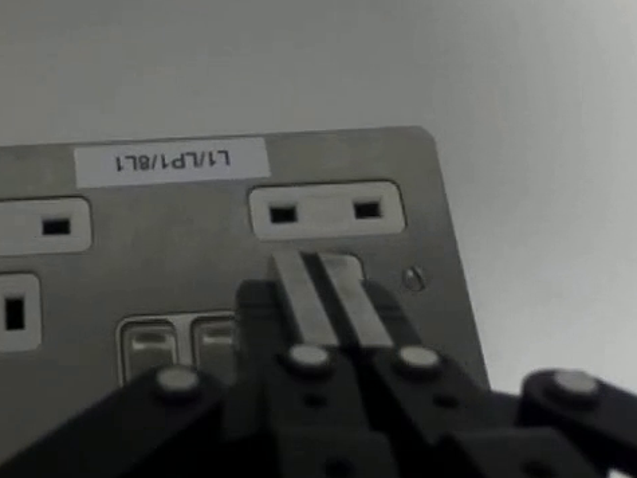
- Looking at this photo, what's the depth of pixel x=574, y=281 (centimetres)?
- 25.3 cm
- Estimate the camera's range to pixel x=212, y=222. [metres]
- 0.236 m
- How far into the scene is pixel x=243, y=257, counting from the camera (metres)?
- 0.234 m
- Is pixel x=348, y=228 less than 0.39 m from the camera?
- Yes
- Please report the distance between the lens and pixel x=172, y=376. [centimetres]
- 12.1 cm
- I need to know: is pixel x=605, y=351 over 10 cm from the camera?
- Yes
